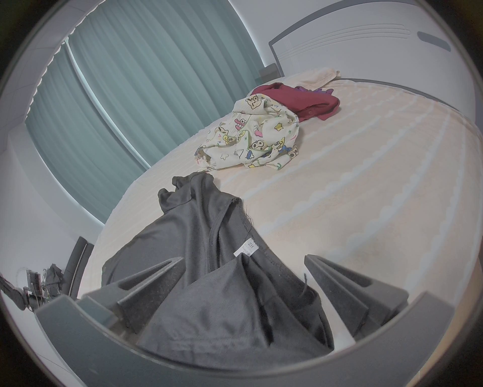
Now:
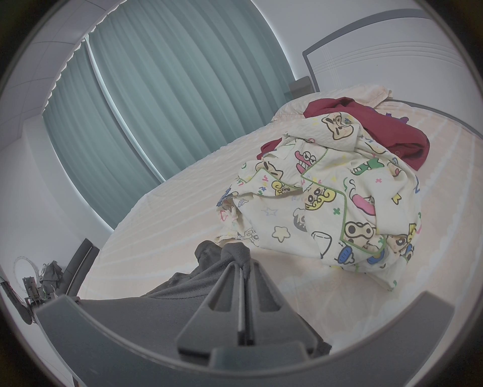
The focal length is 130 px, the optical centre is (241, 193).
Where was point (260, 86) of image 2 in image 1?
[232, 74]
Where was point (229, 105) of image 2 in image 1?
[205, 93]
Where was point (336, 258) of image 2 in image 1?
[245, 157]
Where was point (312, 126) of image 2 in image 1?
[242, 104]
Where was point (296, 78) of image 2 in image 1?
[265, 65]
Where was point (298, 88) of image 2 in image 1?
[267, 74]
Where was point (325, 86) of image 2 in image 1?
[288, 72]
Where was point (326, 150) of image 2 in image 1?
[250, 115]
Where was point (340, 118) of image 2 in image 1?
[256, 97]
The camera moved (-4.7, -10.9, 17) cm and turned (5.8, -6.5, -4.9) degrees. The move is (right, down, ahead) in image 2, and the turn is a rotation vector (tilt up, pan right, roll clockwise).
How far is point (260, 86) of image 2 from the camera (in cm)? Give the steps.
Match in image 1: (232, 74)
Lens distortion: too large to triangulate
Depth ≈ 107.5 cm
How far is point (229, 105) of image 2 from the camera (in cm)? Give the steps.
Match in image 1: (205, 93)
Lens distortion: too large to triangulate
Depth ≈ 111.8 cm
